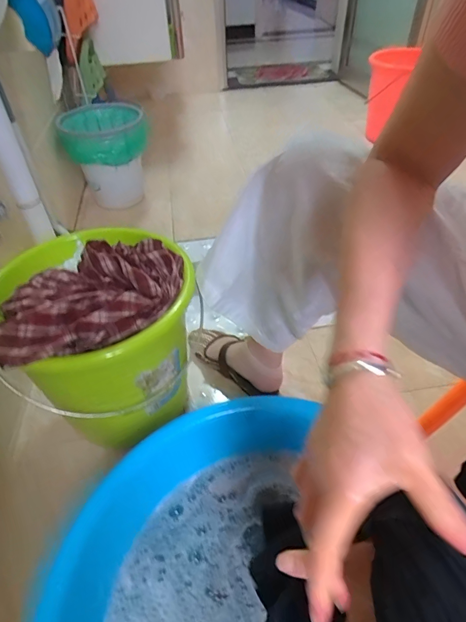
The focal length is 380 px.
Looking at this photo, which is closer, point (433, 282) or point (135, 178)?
point (433, 282)

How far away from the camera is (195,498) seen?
567 mm

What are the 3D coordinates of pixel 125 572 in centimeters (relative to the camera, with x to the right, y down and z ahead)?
(-14.5, 35.2, 50.4)

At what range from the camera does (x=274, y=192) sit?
486 millimetres

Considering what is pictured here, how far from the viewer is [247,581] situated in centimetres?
49.3

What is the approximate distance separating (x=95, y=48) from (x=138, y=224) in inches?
24.31

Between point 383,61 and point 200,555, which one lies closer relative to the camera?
point 200,555

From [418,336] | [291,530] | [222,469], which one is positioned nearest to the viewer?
[291,530]

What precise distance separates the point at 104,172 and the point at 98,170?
2.2 cm

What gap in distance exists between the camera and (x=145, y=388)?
582 millimetres

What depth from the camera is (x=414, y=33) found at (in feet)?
5.023

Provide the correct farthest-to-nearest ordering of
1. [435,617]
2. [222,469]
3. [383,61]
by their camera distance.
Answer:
[383,61] > [222,469] > [435,617]

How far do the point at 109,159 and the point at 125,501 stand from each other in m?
0.994

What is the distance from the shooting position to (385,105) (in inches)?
58.78

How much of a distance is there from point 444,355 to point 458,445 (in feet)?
1.196

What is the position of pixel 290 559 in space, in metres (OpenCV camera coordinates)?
(0.051, 0.222, 0.334)

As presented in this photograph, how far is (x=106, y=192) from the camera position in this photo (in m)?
1.249

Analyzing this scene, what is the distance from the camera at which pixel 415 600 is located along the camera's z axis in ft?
0.732

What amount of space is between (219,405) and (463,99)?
0.455m

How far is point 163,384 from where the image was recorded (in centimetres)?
60.7

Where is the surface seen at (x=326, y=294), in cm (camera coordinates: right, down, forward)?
(12.8, -2.2, 51.2)

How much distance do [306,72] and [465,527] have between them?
2.723m
